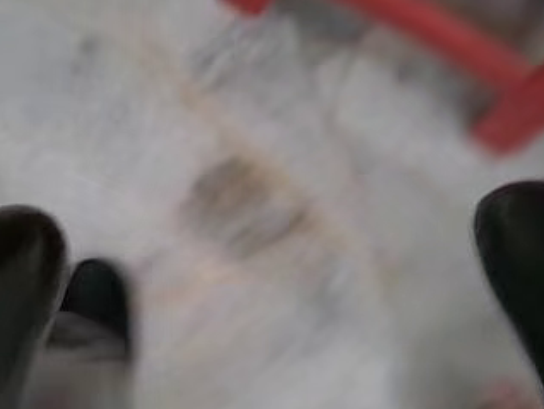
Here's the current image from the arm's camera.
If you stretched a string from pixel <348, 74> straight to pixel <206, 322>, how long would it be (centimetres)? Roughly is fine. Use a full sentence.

In the real scene, pixel <348, 74> and pixel <206, 322> are separated by 27 centimeters, point to point.

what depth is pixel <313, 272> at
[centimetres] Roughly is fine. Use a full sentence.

In this image, the depth of pixel <313, 272> is roughly 66 centimeters.

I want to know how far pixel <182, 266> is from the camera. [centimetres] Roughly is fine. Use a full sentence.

From the viewpoint of this photo, pixel <182, 266> is 64 centimeters away.

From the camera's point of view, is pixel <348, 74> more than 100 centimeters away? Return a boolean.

False

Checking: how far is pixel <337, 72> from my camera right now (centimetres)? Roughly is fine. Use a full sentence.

Pixel <337, 72> appears at a camera distance of 68 centimeters.

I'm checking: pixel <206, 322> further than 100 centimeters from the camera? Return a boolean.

False

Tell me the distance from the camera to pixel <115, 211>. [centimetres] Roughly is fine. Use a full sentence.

Pixel <115, 211> has a depth from the camera of 63 centimeters.

